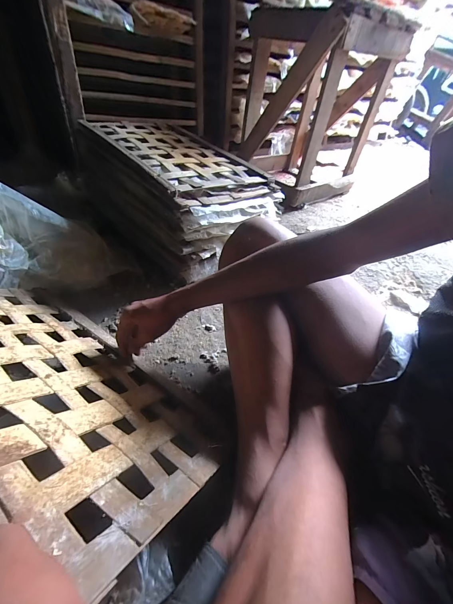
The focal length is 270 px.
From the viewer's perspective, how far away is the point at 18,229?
0.634 metres

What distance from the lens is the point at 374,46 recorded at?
2.873 ft

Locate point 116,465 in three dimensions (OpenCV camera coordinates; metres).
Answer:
(-0.113, 0.167, 0.277)

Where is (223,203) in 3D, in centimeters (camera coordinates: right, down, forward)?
(-0.6, -23.1, 63.8)

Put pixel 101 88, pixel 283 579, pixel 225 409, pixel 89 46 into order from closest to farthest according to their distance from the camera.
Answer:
pixel 283 579 → pixel 225 409 → pixel 89 46 → pixel 101 88

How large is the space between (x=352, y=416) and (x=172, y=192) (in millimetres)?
513

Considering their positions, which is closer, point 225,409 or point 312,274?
point 312,274

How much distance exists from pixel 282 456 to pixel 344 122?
6.844 ft

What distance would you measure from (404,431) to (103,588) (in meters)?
0.311

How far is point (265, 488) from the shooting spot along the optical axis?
30.3 centimetres

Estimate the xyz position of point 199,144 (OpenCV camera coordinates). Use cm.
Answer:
(-8.5, -50.5, 86.8)

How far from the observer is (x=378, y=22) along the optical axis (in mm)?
820

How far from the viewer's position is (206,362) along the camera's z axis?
1.707 feet

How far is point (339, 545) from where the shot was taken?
0.751 ft

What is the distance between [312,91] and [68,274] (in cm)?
141.7

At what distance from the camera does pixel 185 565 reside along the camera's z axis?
0.318 meters

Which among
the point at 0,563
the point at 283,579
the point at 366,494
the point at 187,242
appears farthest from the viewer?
the point at 187,242

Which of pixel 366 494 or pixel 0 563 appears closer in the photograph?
pixel 0 563

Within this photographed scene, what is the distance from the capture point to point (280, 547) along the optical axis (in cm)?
22.3

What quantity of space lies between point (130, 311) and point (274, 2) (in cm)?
130.3

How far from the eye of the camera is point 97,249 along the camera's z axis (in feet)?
2.115

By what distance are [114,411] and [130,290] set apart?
360 millimetres
